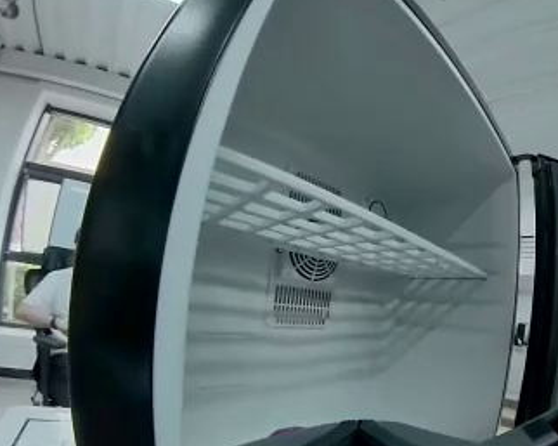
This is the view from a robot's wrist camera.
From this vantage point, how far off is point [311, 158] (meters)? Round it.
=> 0.35 meters from the camera.
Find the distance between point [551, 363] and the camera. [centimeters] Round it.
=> About 17 centimeters.
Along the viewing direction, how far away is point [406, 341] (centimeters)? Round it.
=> Looks like 35 centimeters.
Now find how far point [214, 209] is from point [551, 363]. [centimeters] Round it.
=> Looks like 41 centimeters.
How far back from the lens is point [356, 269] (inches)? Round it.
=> Maybe 15 inches.
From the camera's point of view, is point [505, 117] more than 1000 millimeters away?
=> Yep
